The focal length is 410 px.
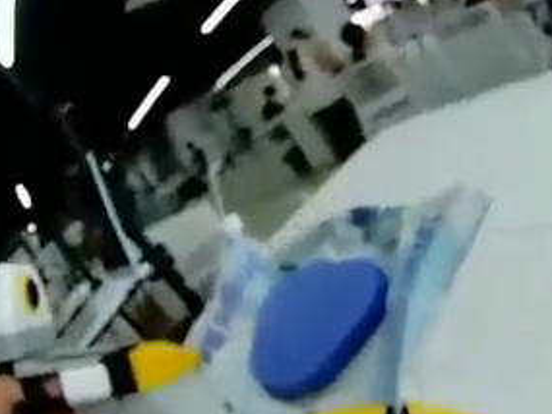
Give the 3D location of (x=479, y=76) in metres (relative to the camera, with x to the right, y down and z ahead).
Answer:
(0.539, -0.369, 0.989)

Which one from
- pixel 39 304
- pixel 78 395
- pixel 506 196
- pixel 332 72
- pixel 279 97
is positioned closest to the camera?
pixel 78 395

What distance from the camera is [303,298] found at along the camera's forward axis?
0.608 ft

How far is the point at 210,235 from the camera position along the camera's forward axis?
7.077 ft

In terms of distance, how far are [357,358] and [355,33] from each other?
3.12 meters

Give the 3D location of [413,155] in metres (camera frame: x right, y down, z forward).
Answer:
(0.287, -0.110, 0.829)

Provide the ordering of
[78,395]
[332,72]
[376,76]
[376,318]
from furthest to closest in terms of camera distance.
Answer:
[332,72] > [376,76] > [78,395] > [376,318]

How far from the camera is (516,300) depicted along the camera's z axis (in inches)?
12.56

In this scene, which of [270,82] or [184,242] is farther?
[270,82]

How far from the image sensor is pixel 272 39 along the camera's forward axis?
15.568ft

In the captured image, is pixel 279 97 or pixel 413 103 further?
pixel 279 97

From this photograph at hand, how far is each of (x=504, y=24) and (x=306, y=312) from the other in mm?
1044

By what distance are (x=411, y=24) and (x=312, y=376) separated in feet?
12.19

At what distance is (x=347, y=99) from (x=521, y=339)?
2843 millimetres

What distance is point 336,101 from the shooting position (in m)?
3.30

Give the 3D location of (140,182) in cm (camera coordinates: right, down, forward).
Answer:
(-179.0, -31.4, 517.7)

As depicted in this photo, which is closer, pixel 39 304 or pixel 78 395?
pixel 78 395

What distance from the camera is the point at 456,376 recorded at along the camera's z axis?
29.8 centimetres

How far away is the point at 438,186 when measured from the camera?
628mm

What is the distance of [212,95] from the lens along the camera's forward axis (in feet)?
17.00

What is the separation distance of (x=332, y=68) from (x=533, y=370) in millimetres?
3241

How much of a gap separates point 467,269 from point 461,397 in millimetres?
169

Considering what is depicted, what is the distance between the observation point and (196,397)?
1.798ft
